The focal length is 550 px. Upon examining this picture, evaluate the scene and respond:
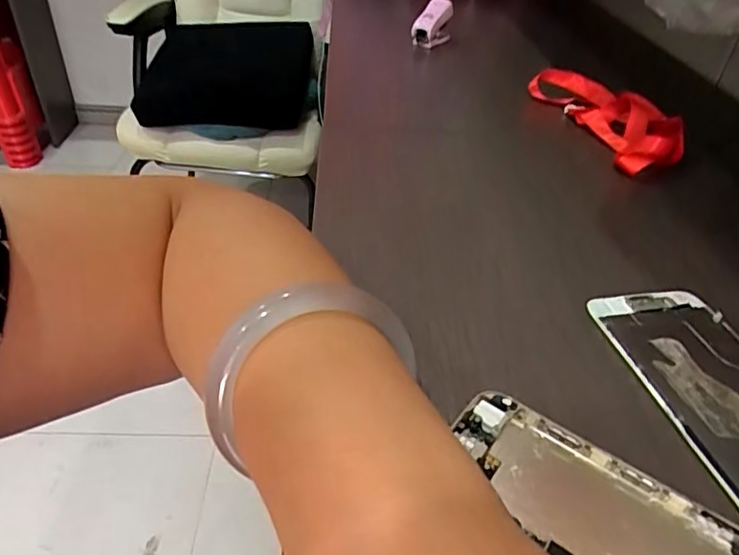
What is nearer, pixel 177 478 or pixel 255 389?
pixel 255 389

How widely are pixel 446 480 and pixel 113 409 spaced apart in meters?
1.186

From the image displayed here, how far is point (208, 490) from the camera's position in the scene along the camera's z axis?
1112 millimetres

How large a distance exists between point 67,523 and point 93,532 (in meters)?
0.054

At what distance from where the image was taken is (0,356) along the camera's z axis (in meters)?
0.192

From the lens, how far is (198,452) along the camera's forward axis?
1165mm

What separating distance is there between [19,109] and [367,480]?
215.8 cm

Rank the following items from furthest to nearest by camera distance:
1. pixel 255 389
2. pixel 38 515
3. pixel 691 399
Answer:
1. pixel 38 515
2. pixel 691 399
3. pixel 255 389

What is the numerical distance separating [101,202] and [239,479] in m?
1.010

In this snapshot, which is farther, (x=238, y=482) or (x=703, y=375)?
(x=238, y=482)

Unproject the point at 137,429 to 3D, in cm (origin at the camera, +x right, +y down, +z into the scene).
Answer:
(-49.0, 32.0, 116.4)

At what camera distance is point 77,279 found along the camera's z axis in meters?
0.206

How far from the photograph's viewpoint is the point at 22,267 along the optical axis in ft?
0.636

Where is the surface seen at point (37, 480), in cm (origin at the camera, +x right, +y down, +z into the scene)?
(-64.8, 39.8, 107.8)

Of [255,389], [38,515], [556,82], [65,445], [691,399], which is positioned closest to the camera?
[255,389]

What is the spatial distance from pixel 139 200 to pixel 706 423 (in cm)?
25.7

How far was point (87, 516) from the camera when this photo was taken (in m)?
1.040

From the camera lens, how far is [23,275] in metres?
0.194

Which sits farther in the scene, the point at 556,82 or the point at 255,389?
the point at 556,82

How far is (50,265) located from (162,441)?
1.075 meters

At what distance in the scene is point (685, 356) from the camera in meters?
0.250

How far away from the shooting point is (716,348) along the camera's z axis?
259 mm

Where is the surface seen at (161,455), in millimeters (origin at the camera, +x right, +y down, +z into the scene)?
(-432, 370, 1144)
